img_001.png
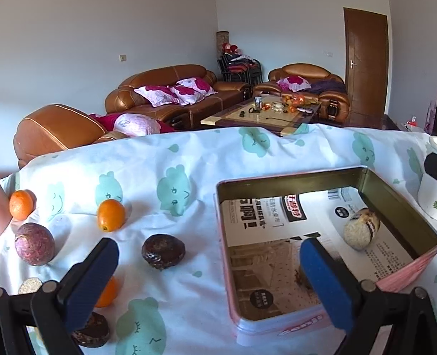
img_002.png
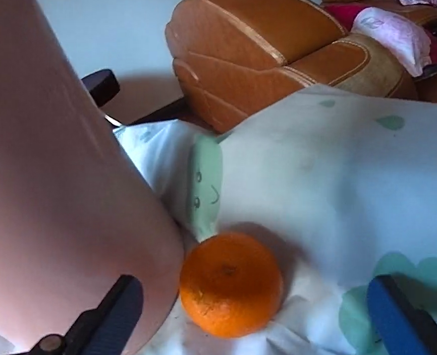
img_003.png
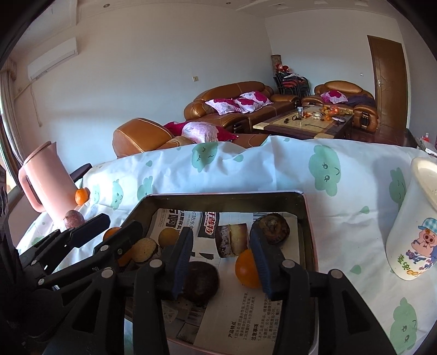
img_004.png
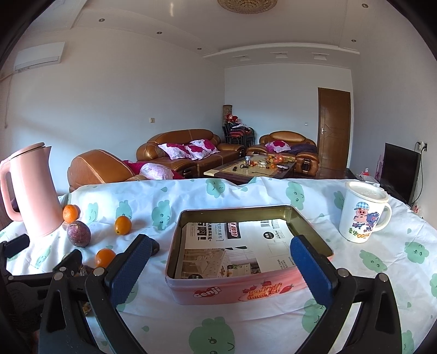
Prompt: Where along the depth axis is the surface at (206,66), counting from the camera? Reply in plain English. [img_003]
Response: I'd say 239.1 centimetres.

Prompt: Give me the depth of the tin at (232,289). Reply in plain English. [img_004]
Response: Roughly 15.0 centimetres.

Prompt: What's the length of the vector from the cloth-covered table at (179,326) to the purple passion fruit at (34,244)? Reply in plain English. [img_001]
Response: About 16.6 centimetres apart.

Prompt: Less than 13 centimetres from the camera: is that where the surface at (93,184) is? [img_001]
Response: No

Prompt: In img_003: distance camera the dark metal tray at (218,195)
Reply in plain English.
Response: The dark metal tray at (218,195) sits about 18.5 centimetres away.

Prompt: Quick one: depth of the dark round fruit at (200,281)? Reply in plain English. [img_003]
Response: 13.1 centimetres or so.

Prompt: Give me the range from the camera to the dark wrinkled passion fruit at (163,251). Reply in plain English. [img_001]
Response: 17.8 centimetres or so.

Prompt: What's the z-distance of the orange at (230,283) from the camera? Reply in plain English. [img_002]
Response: It's roughly 11.0 centimetres from the lens.

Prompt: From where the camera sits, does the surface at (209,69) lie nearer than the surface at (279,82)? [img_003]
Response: Yes

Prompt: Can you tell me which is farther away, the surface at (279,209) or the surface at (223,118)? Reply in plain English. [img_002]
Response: The surface at (223,118) is more distant.

